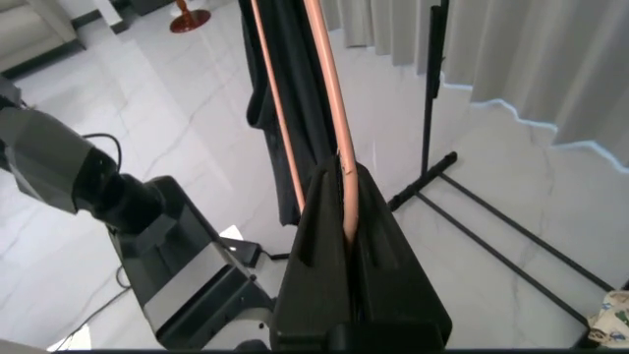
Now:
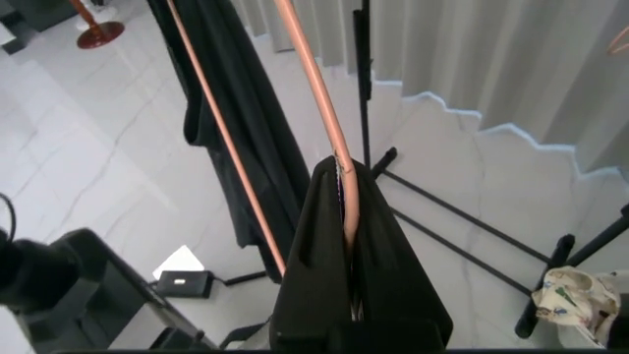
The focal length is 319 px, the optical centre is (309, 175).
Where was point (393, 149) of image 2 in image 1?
[453, 154]
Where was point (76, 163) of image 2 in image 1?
[156, 133]
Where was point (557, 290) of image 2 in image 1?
[617, 314]
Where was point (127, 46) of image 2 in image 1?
[210, 33]
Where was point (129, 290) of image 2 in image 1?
[199, 229]
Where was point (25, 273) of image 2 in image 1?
[124, 200]
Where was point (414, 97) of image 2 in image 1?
[483, 104]
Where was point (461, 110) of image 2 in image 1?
[534, 122]
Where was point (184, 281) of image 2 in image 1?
[235, 249]
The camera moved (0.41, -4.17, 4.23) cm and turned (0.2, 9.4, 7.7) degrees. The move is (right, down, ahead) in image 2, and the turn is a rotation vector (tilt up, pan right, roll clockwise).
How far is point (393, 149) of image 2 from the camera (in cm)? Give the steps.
Match in image 1: (453, 154)
Lens distortion: small
Without the rotation = (453, 154) rotated by (-0.2, -9.4, -7.7) degrees = (390, 142)
Disparity in y = 142 − 149 = -7 px, too small to triangulate
Estimated depth ≈ 140.8 cm
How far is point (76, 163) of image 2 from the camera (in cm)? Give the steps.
Match in image 1: (156, 133)
Lens distortion: small
Without the rotation = (156, 133) rotated by (-0.2, -9.4, -7.7) degrees = (81, 157)
Disparity in y = 157 − 163 = -6 px, too small to triangulate
Estimated depth ≈ 175.5 cm
